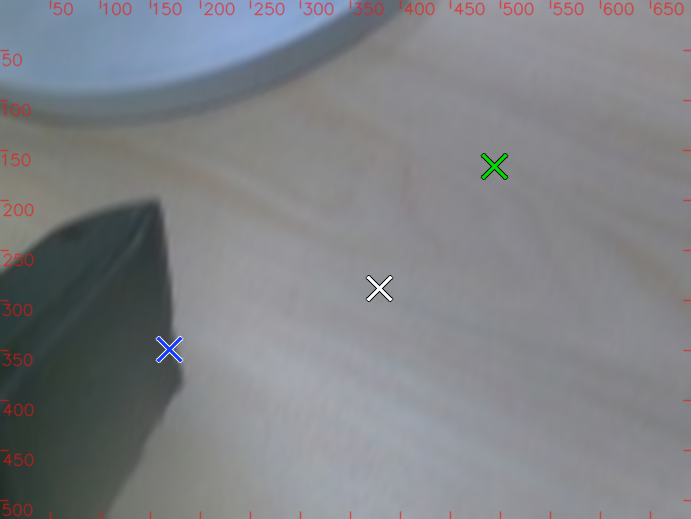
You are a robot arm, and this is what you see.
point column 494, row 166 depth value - 215 mm.
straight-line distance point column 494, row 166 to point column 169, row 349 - 135 mm.
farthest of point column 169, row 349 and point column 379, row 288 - Point column 379, row 288.
